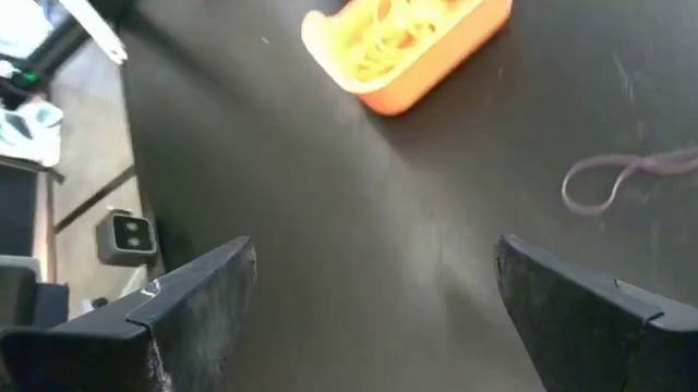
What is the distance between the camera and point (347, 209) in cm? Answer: I'd estimate 30.0 cm.
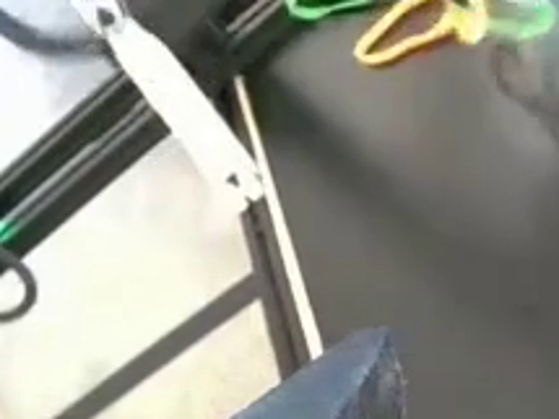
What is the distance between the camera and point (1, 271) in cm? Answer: I'd estimate 66.3 cm.
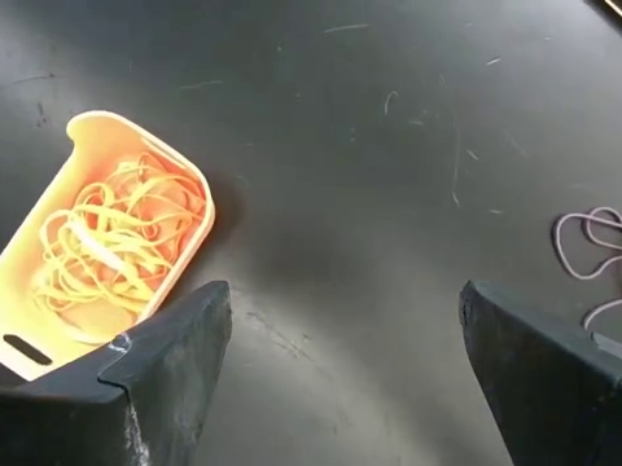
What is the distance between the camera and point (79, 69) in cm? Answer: I'd estimate 31.5 cm.
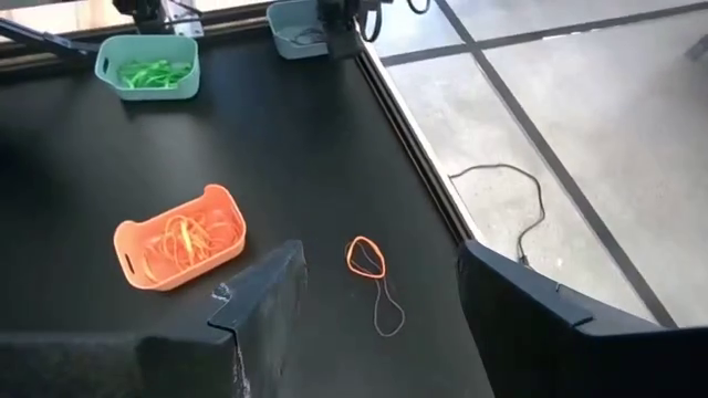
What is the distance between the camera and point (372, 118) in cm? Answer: I'd estimate 68.2 cm.
